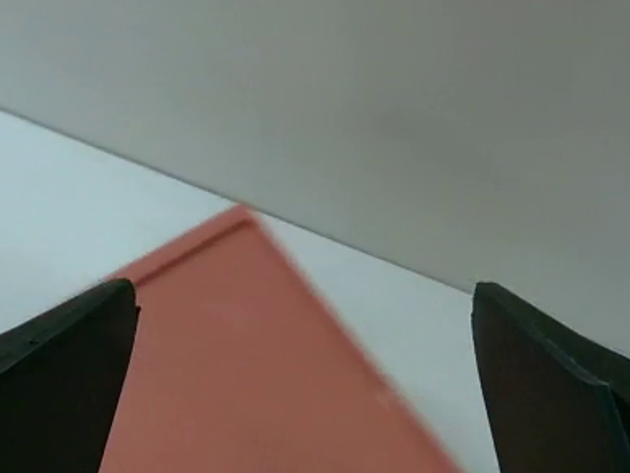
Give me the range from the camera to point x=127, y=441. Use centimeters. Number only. 24.6
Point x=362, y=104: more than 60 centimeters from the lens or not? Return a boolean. false
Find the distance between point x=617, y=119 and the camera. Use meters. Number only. 0.326
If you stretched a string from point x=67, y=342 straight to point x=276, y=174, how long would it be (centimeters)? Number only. 40.0
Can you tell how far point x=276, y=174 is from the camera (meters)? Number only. 0.506
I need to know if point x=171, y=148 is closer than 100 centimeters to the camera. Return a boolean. true
